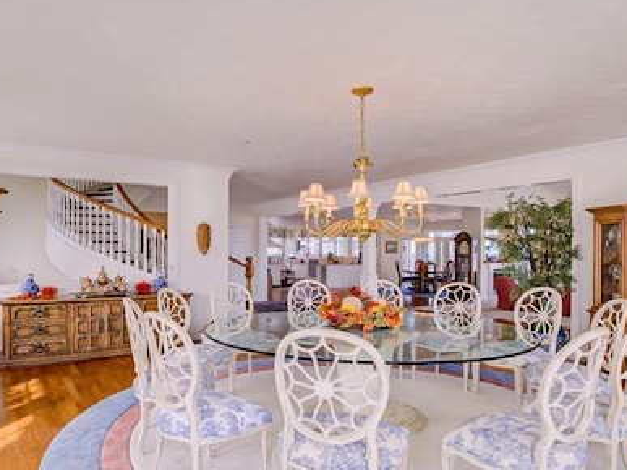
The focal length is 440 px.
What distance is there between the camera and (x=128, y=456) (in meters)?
2.46

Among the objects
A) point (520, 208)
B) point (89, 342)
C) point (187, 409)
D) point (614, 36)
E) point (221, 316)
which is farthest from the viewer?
point (520, 208)

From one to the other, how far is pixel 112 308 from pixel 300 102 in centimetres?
319

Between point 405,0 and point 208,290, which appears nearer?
point 405,0

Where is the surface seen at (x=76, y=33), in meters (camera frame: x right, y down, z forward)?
(-1.25, -1.06, 2.23)

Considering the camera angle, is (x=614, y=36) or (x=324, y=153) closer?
(x=614, y=36)

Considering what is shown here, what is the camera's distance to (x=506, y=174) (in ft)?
18.9

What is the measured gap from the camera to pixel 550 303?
384 cm

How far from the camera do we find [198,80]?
289 cm

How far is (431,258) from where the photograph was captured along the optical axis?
14752mm

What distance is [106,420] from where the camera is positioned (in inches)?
117

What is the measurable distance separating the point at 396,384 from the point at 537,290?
1.41 meters

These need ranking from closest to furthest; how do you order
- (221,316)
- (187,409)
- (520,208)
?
(187,409) < (221,316) < (520,208)

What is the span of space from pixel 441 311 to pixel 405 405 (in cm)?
97

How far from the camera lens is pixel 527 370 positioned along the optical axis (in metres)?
3.19

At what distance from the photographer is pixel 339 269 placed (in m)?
12.8

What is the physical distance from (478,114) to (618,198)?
84.9 inches

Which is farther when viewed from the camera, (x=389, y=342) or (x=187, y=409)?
(x=389, y=342)

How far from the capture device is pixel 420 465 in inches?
101

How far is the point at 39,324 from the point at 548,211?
231 inches

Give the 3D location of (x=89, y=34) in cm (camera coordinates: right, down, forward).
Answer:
(-119, -106, 225)

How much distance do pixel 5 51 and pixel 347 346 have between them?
255 centimetres

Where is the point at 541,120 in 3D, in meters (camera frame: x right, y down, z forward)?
(1.90, -0.96, 4.08)
